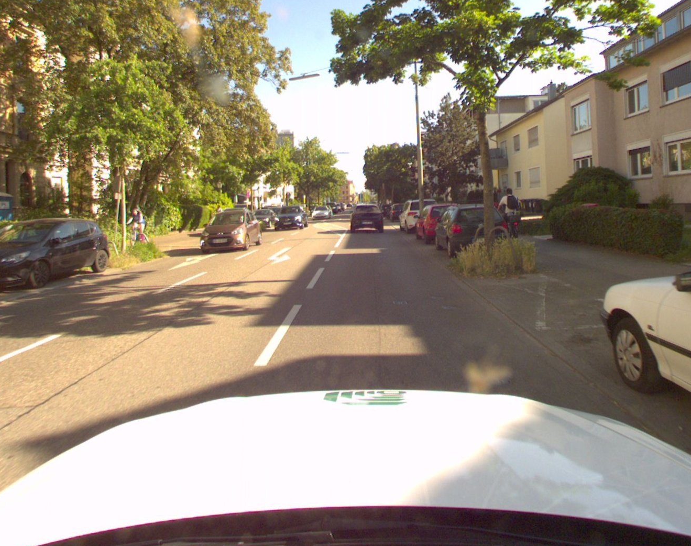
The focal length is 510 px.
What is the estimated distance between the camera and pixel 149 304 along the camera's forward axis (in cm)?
878

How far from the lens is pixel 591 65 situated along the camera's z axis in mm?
9060

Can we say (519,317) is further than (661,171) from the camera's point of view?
No

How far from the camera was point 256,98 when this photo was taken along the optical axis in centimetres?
2818

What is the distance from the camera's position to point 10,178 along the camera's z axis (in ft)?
86.4

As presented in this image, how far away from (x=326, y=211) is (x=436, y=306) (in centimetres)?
4626

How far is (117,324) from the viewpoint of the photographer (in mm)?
7213

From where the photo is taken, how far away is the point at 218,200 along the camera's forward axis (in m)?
44.1

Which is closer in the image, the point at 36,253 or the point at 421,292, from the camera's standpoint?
the point at 421,292

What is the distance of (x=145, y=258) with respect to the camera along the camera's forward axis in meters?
16.3

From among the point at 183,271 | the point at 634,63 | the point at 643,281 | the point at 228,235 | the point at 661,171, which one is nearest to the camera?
the point at 643,281

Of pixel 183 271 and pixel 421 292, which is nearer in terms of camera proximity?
pixel 421 292

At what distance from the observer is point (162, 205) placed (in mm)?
30652

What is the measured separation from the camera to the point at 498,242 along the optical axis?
11.3m

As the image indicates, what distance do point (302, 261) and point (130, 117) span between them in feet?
23.4

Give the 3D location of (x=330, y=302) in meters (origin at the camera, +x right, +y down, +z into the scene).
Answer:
(-0.23, 0.43, 8.11)

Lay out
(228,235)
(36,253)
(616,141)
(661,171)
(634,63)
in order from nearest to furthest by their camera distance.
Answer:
(634,63) → (36,253) → (228,235) → (661,171) → (616,141)

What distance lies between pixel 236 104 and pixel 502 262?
2010cm

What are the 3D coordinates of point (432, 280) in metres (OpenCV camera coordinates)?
(1.75, 0.10, 10.22)

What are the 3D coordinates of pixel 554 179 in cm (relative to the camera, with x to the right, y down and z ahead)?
(1526, -669, 3601)

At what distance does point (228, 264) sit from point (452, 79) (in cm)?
770

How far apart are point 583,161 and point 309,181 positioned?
48.0 meters

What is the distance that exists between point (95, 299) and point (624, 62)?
33.7ft
